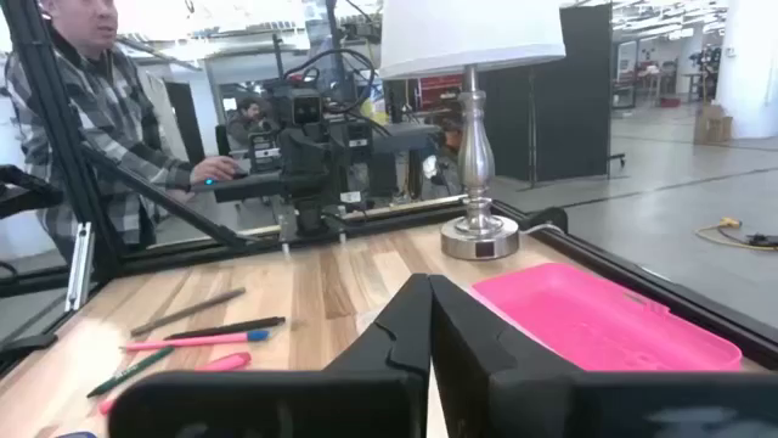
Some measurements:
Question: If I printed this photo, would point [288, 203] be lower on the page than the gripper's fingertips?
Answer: no

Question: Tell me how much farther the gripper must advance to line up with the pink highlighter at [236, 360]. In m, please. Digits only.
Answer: 0.24

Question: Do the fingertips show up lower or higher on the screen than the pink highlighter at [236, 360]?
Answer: higher

